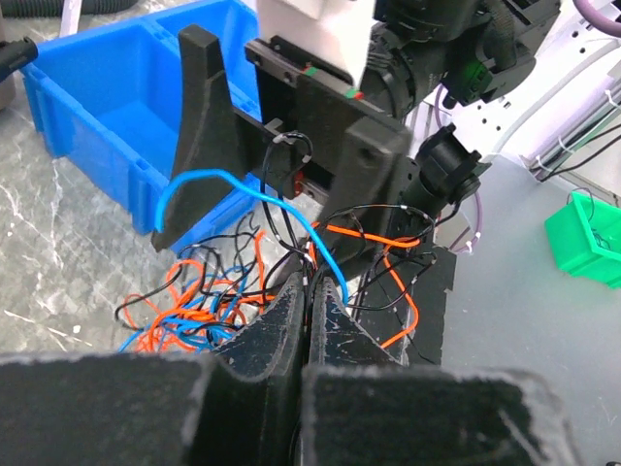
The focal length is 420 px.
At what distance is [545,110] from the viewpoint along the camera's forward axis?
0.743 m

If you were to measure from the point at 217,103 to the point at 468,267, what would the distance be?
0.490m

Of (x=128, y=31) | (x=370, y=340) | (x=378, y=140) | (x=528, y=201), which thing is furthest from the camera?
(x=528, y=201)

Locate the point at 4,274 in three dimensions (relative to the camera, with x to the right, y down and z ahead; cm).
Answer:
(-28.6, 3.9, 40.3)

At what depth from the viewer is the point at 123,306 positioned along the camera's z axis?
0.420 m

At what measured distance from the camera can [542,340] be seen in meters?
0.579

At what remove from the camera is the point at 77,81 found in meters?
0.472

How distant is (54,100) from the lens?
412 mm

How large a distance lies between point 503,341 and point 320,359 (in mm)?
555

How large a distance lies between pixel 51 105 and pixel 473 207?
596mm

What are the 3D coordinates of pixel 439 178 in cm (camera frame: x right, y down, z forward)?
(16.3, -6.9, 52.0)

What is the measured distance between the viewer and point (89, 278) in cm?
42.7

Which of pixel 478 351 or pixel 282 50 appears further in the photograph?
pixel 478 351

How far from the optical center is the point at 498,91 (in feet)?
0.944

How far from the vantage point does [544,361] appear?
1.833 ft

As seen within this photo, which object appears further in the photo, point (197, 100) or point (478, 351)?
point (478, 351)

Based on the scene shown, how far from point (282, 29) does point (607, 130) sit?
76.7 centimetres
